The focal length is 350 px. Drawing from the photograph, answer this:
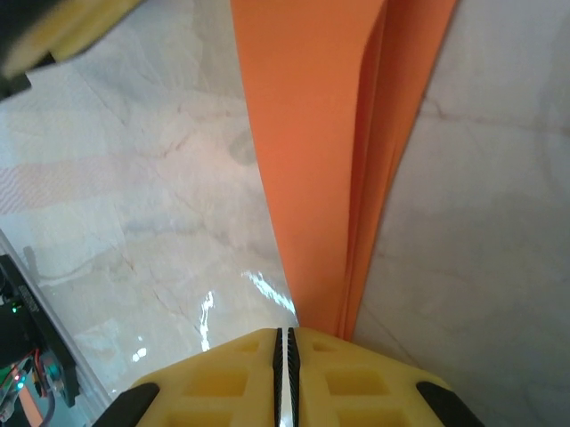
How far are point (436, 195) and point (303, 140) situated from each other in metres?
0.027

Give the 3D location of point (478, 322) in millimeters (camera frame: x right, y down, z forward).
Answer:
(35, 19, 62)

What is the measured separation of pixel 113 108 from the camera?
0.134m

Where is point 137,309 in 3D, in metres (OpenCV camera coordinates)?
(-0.072, 0.047, 0.174)

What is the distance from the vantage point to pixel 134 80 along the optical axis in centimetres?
11.8

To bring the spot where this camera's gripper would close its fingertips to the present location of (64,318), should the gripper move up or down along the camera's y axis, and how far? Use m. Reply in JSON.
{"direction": "down", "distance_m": 0.053}

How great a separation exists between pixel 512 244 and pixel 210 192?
0.078m

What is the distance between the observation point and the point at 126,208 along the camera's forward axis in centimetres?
15.0

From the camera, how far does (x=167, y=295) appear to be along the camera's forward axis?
145 millimetres

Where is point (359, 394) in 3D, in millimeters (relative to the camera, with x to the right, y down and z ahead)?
(16, 36, 69)

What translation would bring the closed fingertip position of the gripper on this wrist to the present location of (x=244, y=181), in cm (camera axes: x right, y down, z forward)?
(-1.1, -4.4, 0.1)

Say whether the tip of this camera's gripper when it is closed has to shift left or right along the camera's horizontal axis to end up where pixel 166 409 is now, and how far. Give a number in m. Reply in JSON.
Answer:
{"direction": "left", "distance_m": 0.020}

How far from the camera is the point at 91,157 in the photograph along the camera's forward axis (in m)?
0.162

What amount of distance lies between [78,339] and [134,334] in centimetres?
13.3

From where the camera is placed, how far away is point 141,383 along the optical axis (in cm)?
6.4

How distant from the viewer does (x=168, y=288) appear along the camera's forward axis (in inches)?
5.64

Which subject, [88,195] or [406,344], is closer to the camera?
[406,344]

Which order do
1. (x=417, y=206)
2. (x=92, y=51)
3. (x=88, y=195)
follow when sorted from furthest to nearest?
(x=88, y=195) > (x=92, y=51) > (x=417, y=206)

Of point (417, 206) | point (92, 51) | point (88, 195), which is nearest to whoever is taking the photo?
point (417, 206)

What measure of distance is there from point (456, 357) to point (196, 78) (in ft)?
0.300

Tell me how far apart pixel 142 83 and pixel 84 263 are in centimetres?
14.5

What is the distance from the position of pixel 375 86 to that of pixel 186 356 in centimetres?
13.5

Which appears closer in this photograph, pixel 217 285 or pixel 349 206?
pixel 349 206

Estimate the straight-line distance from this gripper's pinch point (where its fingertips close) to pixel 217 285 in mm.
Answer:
35

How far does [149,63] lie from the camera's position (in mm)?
110

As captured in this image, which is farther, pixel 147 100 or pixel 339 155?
pixel 147 100

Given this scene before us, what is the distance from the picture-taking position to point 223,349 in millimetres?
77
